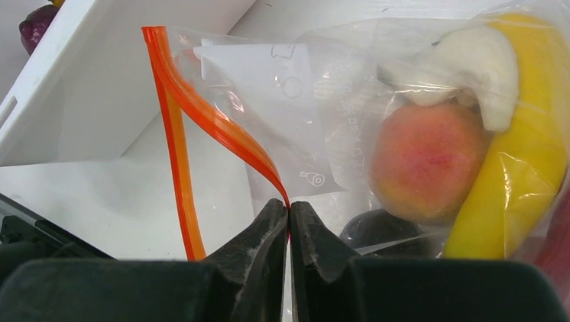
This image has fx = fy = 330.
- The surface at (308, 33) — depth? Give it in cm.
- Around 28.7 centimeters.
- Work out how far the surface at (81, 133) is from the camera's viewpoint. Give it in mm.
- Roughly 303 millimeters from the viewpoint.
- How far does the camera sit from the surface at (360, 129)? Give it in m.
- That's 0.275 meters.
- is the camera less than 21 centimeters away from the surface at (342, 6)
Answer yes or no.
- No
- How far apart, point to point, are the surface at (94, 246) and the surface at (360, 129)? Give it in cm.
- About 35.7 centimeters.
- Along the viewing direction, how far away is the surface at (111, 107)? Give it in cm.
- Approximately 30.1 centimeters.
